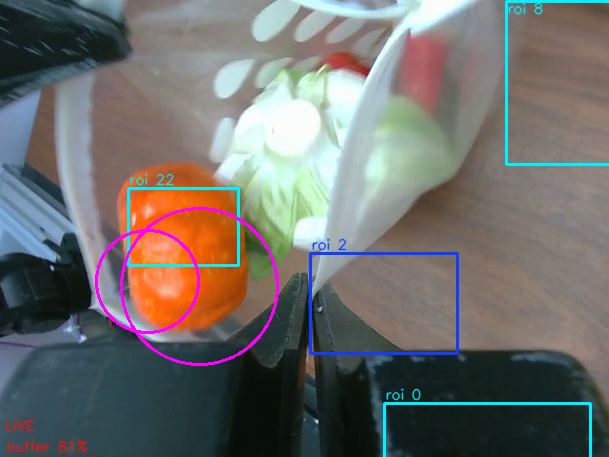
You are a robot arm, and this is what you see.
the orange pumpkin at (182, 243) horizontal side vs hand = left
